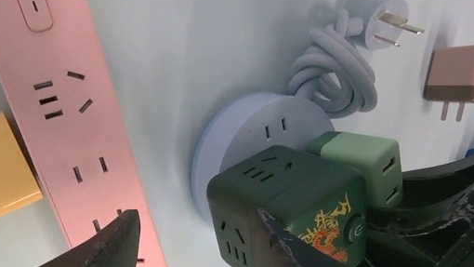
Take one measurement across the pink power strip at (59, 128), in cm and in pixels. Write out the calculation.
Physical size ≈ 4.3 cm
Edges: (25, 142), (118, 106)
Size in pixels = sqrt((118 - 25)^2 + (142 - 106)^2) = 100 px
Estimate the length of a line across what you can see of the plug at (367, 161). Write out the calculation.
Physical size ≈ 5.1 cm
Edges: (334, 131), (401, 191)
Size in pixels = sqrt((401 - 334)^2 + (191 - 131)^2) = 90 px
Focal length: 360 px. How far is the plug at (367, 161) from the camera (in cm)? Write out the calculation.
Depth = focal length * physical size / size in pixels = 360 * 5.1 / 90 = 20.4 cm
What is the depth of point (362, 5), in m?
0.250
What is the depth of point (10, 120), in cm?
16.6
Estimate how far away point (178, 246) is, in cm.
23.6
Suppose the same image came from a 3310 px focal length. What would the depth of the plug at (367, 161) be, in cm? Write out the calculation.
Depth = focal length * physical size / size in pixels = 3310 * 5.1 / 90 = 187.6 cm
